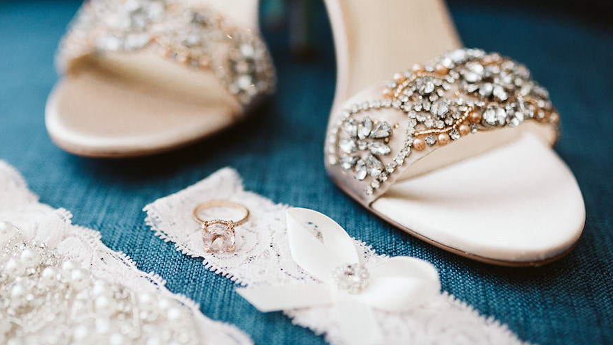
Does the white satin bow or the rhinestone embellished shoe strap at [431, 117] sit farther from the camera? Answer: The rhinestone embellished shoe strap.
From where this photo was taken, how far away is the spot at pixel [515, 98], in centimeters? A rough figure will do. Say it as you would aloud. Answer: Twenty-five centimetres.
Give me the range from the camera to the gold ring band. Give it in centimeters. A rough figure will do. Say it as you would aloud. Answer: Twenty-five centimetres.
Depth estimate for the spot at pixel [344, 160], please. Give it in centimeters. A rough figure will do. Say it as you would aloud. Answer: Twenty-five centimetres.
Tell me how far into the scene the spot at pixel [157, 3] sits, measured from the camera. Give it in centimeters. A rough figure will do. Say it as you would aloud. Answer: Thirty-one centimetres.
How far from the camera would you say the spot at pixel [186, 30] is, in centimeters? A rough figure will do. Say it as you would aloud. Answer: Thirty centimetres.
